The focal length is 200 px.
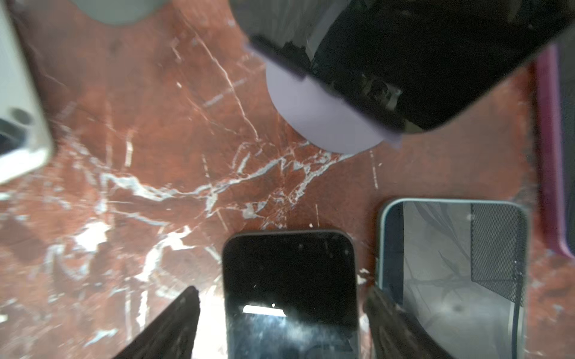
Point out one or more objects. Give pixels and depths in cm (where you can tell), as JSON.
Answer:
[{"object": "flat phone", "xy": [289, 264], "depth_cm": 10.8}, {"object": "propped phone", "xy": [420, 62]}]

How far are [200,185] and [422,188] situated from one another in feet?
0.415

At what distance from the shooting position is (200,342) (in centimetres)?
12.0

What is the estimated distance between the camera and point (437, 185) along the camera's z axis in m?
0.112

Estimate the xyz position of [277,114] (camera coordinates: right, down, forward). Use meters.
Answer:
(-0.002, -0.036, 0.116)

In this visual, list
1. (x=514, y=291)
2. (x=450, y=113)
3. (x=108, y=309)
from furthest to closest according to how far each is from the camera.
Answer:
(x=108, y=309) → (x=514, y=291) → (x=450, y=113)

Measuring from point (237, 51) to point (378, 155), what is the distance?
9.8 centimetres

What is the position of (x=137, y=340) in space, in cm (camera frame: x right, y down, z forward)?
(-4.6, 4.8, 6.4)

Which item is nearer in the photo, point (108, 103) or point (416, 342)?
point (416, 342)

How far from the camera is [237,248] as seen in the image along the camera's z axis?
109 millimetres

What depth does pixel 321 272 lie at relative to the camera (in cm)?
10.6

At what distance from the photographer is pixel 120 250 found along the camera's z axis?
12.2cm

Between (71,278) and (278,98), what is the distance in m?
0.162

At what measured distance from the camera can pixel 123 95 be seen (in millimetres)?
120

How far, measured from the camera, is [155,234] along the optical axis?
120 mm

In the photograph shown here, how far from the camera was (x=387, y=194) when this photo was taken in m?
0.114

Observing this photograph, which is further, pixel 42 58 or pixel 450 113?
pixel 42 58

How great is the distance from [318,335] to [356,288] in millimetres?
32
